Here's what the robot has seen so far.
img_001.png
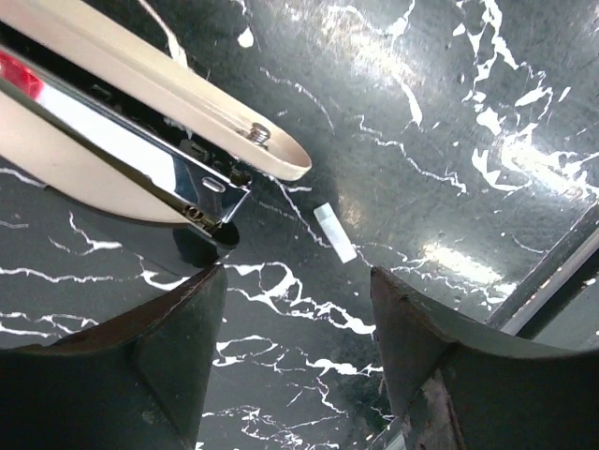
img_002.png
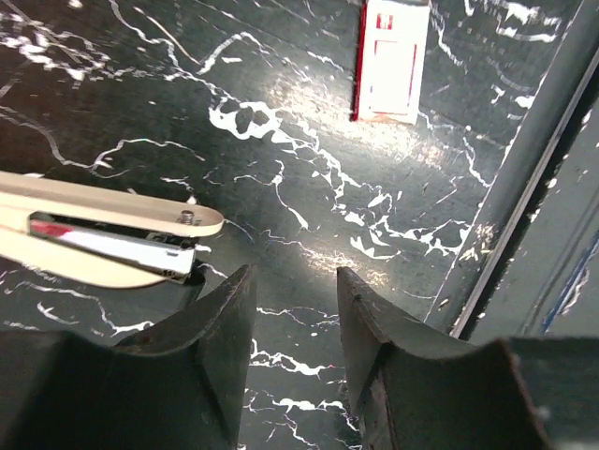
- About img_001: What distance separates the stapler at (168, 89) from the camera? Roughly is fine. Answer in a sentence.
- Its depth is about 111 mm.
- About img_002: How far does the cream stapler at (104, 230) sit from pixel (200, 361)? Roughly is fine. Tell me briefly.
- approx 175 mm
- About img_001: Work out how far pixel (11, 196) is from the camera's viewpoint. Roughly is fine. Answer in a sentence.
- The depth is 144 mm.
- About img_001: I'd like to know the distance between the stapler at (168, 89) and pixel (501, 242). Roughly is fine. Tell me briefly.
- Close to 179 mm.
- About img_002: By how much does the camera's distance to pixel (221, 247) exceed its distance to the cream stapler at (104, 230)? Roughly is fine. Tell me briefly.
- Close to 41 mm.
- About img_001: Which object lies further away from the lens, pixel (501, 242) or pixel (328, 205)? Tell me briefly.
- Pixel (501, 242).
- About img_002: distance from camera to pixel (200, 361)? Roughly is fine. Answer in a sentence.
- The camera is 64 mm from pixel (200, 361).
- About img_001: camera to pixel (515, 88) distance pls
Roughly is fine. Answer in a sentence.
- The camera is 157 mm from pixel (515, 88).
